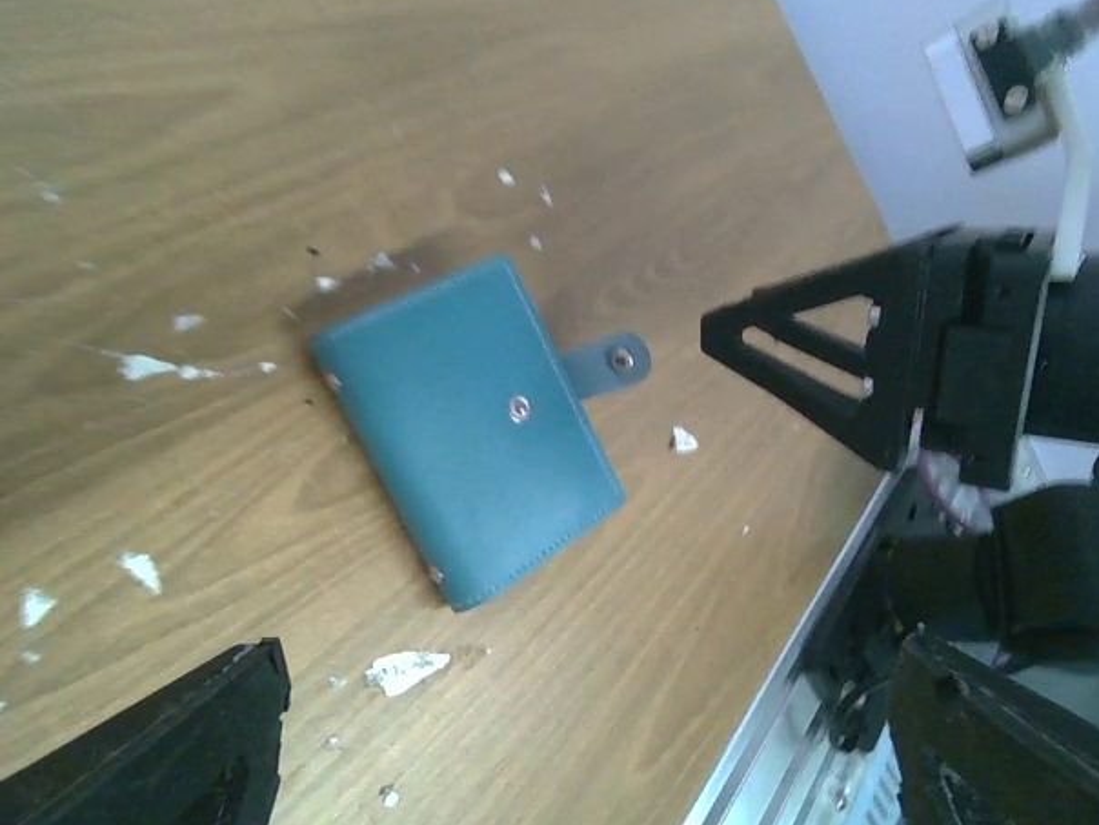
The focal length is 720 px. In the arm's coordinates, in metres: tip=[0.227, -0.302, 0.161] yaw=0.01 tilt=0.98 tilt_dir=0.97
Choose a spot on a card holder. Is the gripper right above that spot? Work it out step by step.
Card holder: pixel (459, 394)
Going straight down, the gripper lands at: (246, 669)
Error right in the picture: about 0.052 m
Error up in the picture: about 0.090 m
Picture right, in the arm's axes = (cos(yaw), sin(yaw)) = (cos(0.01), sin(0.01)) = (1.000, 0.010)
Picture up, in the arm's axes = (-sin(yaw), cos(yaw)) = (-0.010, 1.000)
Move = error right * picture right + error up * picture up = 0.052 * (1.000, 0.010) + 0.090 * (-0.010, 1.000) = (0.051, 0.091) m
New position = tip + move = (0.227, -0.302) + (0.051, 0.091) = (0.278, -0.211) m
Length of the move = sqrt(0.051^2 + 0.091^2) = 0.104 m
Lined up (within 0.02 m)? 0.104 >= 0.02, so no
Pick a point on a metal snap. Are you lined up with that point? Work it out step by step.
Metal snap: pixel (519, 407)
Going straight down, the gripper lands at: (246, 669)
Error right in the picture: about 0.073 m
Error up in the picture: about 0.088 m
Picture right, in the arm's axes = (cos(yaw), sin(yaw)) = (cos(0.01), sin(0.01)) = (1.000, 0.010)
Picture up, in the arm's axes = (-sin(yaw), cos(yaw)) = (-0.010, 1.000)
Move = error right * picture right + error up * picture up = 0.073 * (1.000, 0.010) + 0.088 * (-0.010, 1.000) = (0.072, 0.089) m
New position = tip + move = (0.227, -0.302) + (0.072, 0.089) = (0.299, -0.213) m
Length of the move = sqrt(0.072^2 + 0.089^2) = 0.114 m
Lined up (within 0.02 m)? 0.114 >= 0.02, so no
